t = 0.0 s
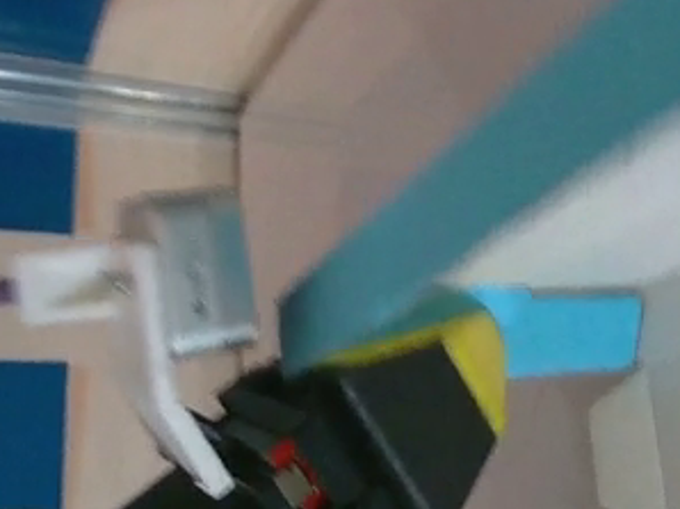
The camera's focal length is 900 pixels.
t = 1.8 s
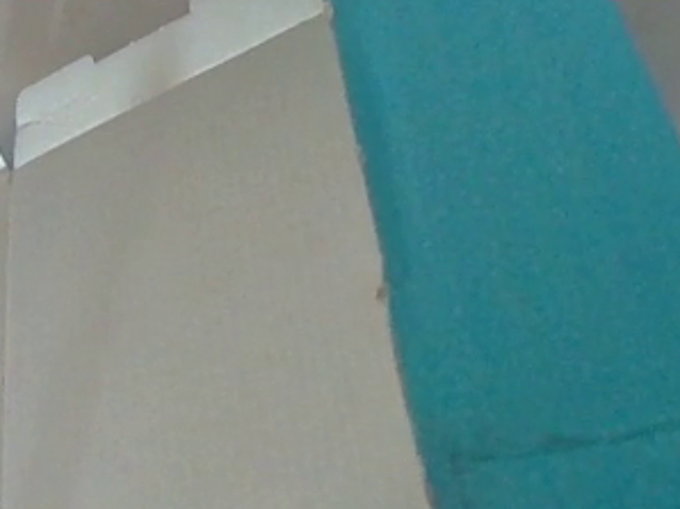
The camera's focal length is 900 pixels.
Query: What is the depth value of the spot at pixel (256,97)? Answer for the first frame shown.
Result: 74.8cm
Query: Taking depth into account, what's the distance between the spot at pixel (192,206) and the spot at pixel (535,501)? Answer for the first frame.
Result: 20.4cm
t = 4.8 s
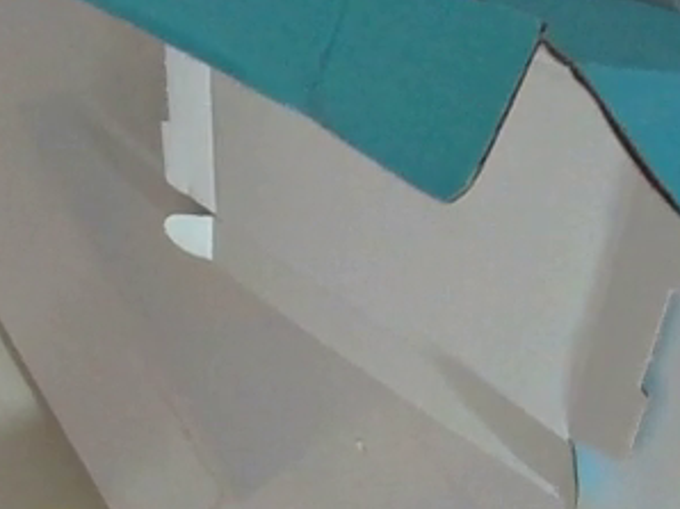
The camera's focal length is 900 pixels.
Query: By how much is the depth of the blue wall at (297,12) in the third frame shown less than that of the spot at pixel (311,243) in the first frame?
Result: 46.7cm
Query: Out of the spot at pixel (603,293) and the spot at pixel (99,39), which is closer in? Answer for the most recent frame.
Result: the spot at pixel (603,293)
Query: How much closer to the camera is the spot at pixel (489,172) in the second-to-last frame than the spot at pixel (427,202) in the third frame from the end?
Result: 12.1cm
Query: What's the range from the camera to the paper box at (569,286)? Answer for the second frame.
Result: 6.2cm
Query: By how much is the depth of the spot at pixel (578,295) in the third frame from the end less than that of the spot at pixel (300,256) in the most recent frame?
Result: 9.1cm
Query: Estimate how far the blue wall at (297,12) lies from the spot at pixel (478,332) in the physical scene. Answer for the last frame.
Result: 20.1cm
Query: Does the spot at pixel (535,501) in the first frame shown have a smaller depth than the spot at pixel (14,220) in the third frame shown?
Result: yes
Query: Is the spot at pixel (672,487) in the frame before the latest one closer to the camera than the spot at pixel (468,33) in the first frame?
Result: yes
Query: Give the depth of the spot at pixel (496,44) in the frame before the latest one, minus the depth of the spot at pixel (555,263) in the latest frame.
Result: -21.3cm
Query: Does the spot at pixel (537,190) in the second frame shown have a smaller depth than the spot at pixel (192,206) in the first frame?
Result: yes
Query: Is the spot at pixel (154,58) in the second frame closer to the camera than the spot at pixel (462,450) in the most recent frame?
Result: yes
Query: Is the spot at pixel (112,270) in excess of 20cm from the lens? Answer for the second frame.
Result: yes
